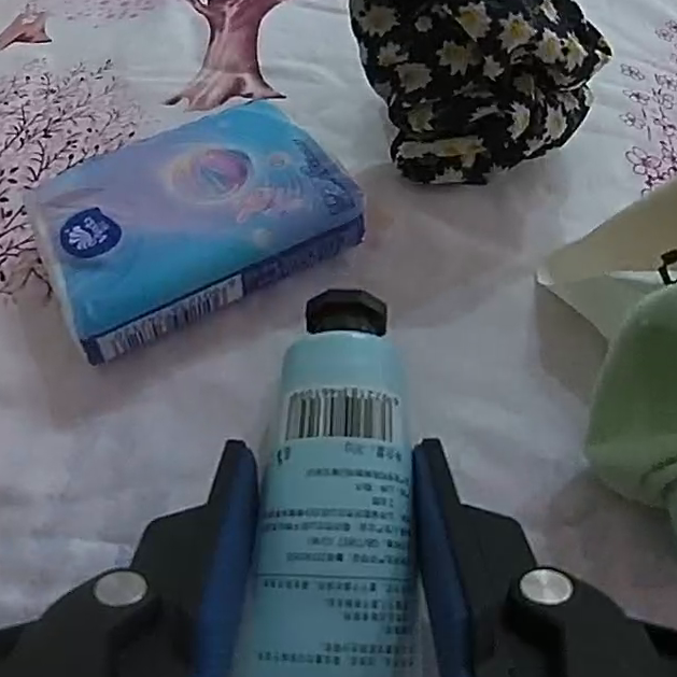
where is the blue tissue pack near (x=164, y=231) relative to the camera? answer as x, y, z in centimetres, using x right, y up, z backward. -3.7, 1.8, -13.9
